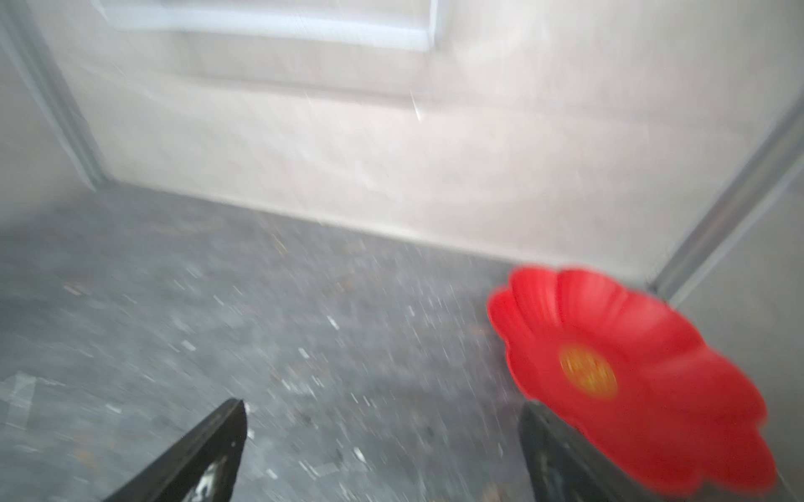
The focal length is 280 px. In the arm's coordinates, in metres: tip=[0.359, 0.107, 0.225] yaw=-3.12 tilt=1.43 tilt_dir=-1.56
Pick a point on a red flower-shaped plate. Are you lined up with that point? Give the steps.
Red flower-shaped plate: at (604, 354)
Spot straight below the gripper: below the image
Offset right in the image ~ 0.299 m
Offset up in the image ~ 0.176 m
Image right, in the arm's axes = (cos(yaw), sin(yaw)) = (cos(-3.12), sin(-3.12)) = (-1.000, -0.022)
Image up, in the arm's axes = (-sin(yaw), cos(yaw)) = (0.022, -1.000)
Move = offset right * image right + offset up * image up = 0.299 * (-1.000, -0.022) + 0.176 * (0.022, -1.000) = (-0.295, -0.183) m
New position = tip + move = (0.359, 0.107) + (-0.295, -0.183) = (0.064, -0.076) m
Length of the move = sqrt((-0.295)**2 + (-0.183)**2) = 0.347 m
Lined up (within 0.02 m)? 0.347 >= 0.02, so no
